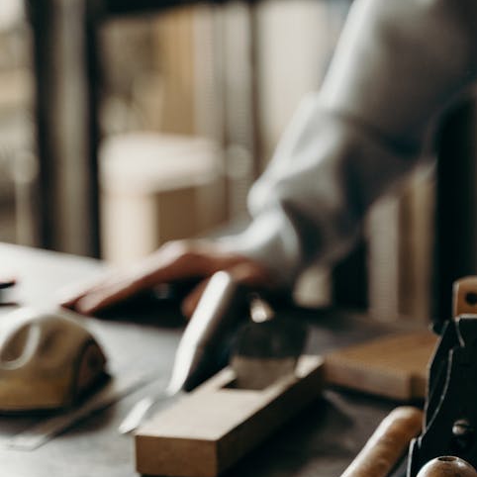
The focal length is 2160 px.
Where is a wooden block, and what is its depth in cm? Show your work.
Location: (222, 422)
Edges: (135, 462), (322, 375)
Apparent span = sqrt((322 - 135)^2 + (462 - 375)^2) = 206 px
Real span ≈ 13.3 cm
Depth = focal length * real span / apparent span = 2160 * 13.3 / 206 = 139.5 cm
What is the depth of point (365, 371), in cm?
152.8
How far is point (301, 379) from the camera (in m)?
1.483
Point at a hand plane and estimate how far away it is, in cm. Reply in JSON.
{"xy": [461, 462], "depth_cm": 119.4}
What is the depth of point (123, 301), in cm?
176.3
